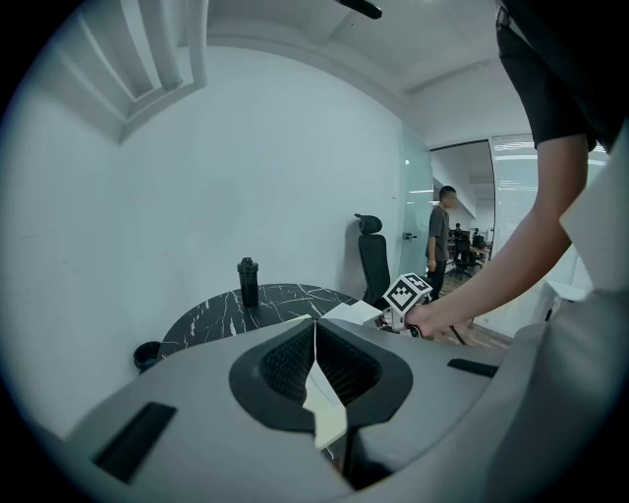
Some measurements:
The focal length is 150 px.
Estimate the camera's range to point (226,314). A rough figure will do.
0.53m
Could you tell me how far apart point (209,213) and point (235,319) really are? A rough figure will do.
0.64m
When you look at this picture and think about how far things are from the camera, which would you say is nearer, point (409,201) or point (209,213)?
Point (209,213)
the depth at point (332,305)? A rough figure will do.
0.67m
Which lies at the greater depth: point (402,260) or point (313,214)?
Point (402,260)
How far do you reckon point (402,260) is from point (313,214)? A rough figure will do.
1.31m
Is it more than 0.75m from the camera to point (235,319)?
No
